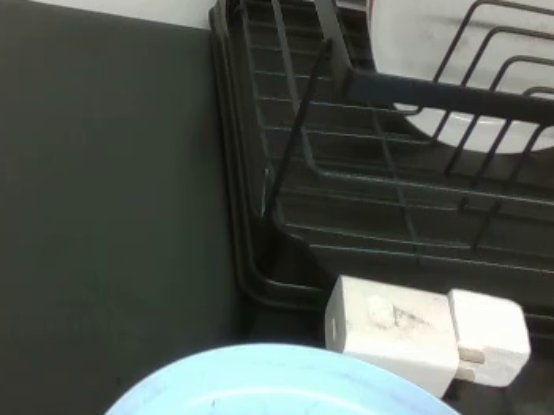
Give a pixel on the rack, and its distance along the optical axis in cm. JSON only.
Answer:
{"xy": [524, 101], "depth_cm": 41.2}

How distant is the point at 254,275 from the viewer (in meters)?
0.475

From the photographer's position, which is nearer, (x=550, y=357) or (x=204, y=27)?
(x=550, y=357)

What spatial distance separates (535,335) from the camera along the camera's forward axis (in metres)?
0.498

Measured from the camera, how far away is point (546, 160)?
2.036ft

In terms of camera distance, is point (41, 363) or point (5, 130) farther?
point (5, 130)

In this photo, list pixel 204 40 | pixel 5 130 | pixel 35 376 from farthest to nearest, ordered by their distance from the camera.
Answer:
pixel 204 40 > pixel 5 130 > pixel 35 376

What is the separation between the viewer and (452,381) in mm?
443

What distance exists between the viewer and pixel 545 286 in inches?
19.97

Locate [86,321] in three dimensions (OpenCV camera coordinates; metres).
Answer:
(-0.089, 0.053, 0.437)

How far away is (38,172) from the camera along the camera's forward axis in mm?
519

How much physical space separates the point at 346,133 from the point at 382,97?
17.5 cm

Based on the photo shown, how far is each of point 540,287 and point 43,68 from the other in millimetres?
330

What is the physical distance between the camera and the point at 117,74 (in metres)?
0.623

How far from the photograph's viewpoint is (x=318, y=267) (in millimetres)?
467

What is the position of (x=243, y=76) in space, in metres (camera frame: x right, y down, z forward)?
(-0.021, -0.084, 0.613)

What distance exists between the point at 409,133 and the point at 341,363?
8.70 inches

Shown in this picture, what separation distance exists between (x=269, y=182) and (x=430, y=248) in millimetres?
91
